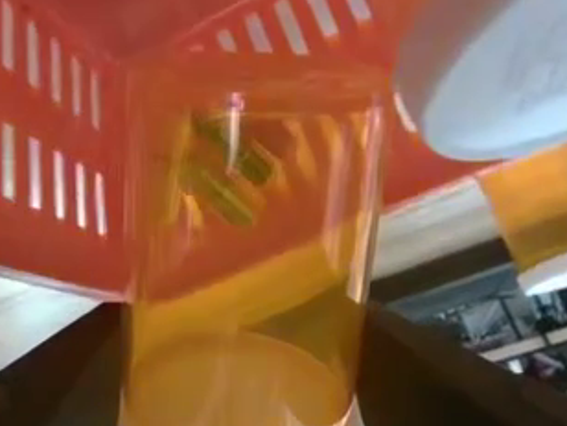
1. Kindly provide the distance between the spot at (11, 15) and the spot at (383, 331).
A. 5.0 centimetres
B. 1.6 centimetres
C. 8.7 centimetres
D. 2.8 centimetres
C.
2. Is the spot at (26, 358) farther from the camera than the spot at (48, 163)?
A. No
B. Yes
A.
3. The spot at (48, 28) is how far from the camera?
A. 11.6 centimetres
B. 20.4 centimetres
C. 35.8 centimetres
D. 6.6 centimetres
A.
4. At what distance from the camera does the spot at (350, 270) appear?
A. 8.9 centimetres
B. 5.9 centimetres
A.
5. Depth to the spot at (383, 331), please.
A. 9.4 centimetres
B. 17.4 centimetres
A.
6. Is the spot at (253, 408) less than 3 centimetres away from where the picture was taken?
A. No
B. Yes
A.
